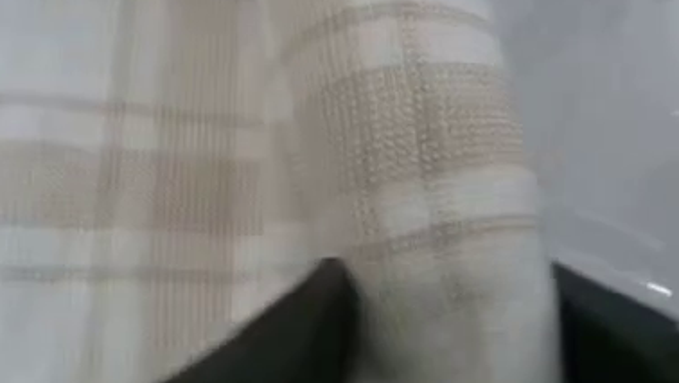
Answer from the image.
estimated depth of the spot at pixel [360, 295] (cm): 9.5
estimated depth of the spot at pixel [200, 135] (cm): 14.8
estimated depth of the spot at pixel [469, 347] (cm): 8.4
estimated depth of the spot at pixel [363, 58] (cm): 9.9
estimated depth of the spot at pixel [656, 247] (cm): 17.5
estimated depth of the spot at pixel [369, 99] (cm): 9.8
